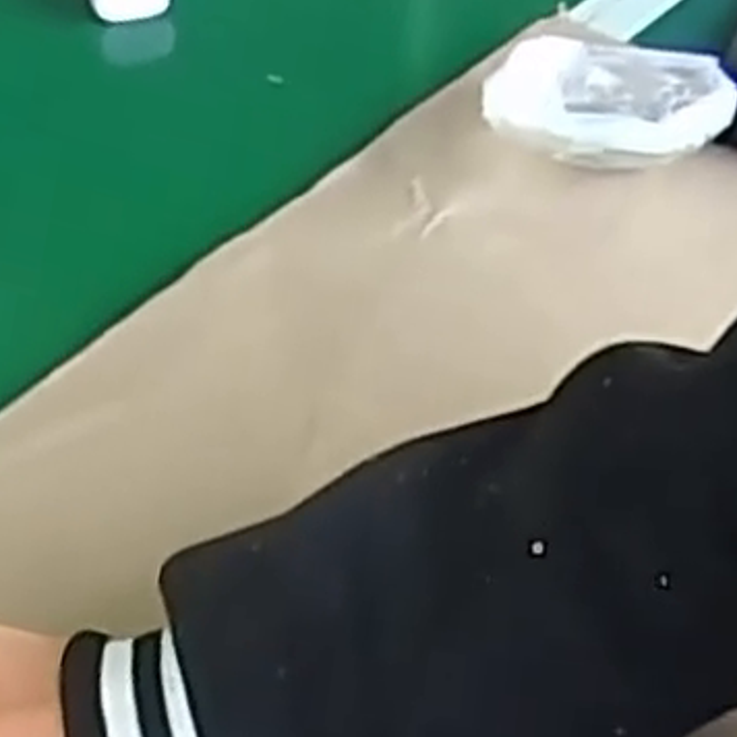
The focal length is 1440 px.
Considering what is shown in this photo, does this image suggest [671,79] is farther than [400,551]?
Yes

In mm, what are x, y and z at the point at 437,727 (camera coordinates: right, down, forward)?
(20, 102, 410)

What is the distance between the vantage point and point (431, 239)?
65.2 cm

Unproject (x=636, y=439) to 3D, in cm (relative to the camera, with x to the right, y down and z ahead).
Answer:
(7.8, 2.1, 41.6)

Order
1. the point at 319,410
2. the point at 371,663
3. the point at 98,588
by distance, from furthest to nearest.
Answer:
the point at 319,410, the point at 98,588, the point at 371,663

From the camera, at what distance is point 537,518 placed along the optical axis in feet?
1.346

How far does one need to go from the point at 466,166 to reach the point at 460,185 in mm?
12

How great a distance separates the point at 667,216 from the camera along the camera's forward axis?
0.670 m

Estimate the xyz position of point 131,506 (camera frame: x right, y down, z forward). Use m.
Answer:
(-0.086, 0.050, 0.528)

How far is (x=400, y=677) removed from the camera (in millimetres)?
399

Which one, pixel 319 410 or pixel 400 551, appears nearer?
pixel 400 551

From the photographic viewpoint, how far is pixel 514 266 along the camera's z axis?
65.2cm

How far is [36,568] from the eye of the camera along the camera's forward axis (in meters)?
0.510

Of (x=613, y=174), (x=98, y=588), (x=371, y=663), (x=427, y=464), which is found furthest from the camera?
(x=613, y=174)

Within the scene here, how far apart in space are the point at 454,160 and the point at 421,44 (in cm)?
60.7

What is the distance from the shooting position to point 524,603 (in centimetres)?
39.6

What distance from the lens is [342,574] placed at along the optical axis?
1.366ft

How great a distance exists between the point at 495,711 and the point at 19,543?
0.635 feet

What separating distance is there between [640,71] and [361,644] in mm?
405

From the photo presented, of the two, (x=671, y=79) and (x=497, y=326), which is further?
(x=671, y=79)

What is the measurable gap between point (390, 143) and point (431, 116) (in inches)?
1.06

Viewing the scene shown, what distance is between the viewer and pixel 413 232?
0.651 meters

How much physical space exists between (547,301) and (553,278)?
0.063 ft
